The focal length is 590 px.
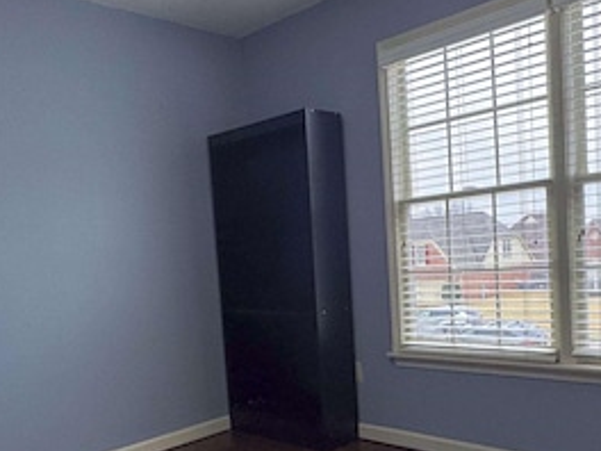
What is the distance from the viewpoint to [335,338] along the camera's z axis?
11.1 ft

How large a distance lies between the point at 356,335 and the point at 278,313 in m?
0.48

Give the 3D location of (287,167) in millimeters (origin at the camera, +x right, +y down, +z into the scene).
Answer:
(-86, -300, 3480)

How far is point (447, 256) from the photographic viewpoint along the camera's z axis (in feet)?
10.5

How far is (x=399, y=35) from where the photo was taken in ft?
10.9

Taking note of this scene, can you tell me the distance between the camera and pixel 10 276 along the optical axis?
2.88 m

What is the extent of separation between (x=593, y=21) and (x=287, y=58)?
1.76 meters

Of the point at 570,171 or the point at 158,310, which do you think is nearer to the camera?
the point at 570,171

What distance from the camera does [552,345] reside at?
2.77 metres

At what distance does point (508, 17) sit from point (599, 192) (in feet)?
2.96

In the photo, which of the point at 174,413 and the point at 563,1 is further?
the point at 174,413

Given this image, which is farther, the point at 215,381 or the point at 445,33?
the point at 215,381

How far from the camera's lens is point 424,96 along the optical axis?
3.30 metres

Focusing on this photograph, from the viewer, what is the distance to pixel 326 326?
3340mm

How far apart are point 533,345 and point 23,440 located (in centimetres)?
256

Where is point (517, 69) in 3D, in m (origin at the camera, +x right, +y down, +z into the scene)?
(0.98, -0.68, 2.93)

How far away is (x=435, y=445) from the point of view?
10.2 ft

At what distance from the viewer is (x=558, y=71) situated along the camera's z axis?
2.79 m

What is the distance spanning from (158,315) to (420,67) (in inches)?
79.1

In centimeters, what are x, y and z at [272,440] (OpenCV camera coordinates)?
(-18, 134, 350)

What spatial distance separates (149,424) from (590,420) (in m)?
2.33
